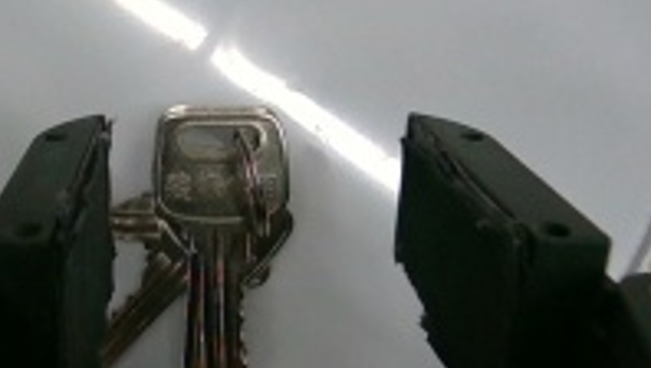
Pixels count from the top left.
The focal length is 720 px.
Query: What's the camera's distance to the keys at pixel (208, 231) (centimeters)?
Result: 13.3
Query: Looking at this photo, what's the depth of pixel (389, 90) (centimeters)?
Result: 14.3
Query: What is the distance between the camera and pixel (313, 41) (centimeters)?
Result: 14.0
